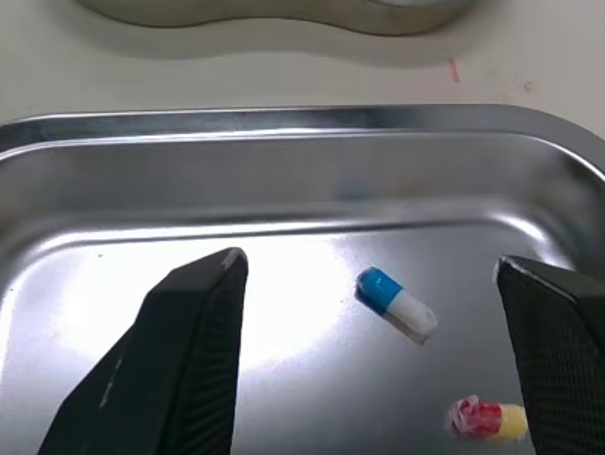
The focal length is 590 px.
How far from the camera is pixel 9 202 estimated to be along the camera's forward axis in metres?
0.163

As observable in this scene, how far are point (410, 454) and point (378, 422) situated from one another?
1.1cm

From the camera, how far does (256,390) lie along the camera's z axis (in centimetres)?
15.5

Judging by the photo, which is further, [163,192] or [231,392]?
[163,192]

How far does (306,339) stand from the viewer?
0.533 ft

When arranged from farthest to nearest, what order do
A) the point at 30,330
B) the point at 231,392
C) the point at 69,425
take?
the point at 30,330 > the point at 231,392 > the point at 69,425

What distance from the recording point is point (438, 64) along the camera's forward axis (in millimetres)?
217

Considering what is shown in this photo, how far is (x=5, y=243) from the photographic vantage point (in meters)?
0.162

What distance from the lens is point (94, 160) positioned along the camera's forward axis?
6.50 inches

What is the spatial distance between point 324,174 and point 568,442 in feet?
0.370

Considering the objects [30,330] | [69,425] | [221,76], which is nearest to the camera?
[69,425]

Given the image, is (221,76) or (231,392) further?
(221,76)

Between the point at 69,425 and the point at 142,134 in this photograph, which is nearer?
the point at 69,425

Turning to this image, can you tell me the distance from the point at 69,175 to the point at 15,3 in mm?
87

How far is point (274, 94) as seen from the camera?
0.664 ft

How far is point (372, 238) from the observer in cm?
17.8

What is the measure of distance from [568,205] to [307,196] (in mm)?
78

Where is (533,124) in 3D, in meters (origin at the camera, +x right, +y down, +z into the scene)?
(0.069, -0.031, 0.173)

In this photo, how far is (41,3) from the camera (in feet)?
0.701

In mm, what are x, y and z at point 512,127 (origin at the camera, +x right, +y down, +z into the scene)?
(63, -30, 172)

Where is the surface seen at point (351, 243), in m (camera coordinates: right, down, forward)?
(0.015, 0.005, 0.177)

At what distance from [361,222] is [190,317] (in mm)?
112

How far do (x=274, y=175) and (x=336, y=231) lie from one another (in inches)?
0.99
